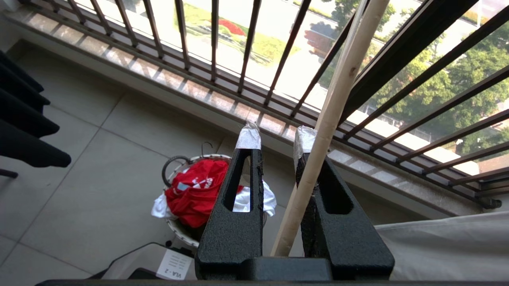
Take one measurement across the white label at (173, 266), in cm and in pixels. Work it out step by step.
Physical span ≈ 10.0 cm
Endpoints: (161, 261), (186, 272)
Span in pixels = √((186 - 161)² + (272 - 261)²) = 27 px
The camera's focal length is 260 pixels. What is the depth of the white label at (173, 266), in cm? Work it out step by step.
Distance from the camera = focal length × physical span / span in pixels = 260 × 10.0 / 27 = 96.3 cm
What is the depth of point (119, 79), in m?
1.293
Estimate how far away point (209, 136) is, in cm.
137.1
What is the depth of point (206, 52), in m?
1.043
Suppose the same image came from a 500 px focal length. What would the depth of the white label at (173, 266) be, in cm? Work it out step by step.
Distance from the camera = focal length × physical span / span in pixels = 500 × 10.0 / 27 = 185.2 cm
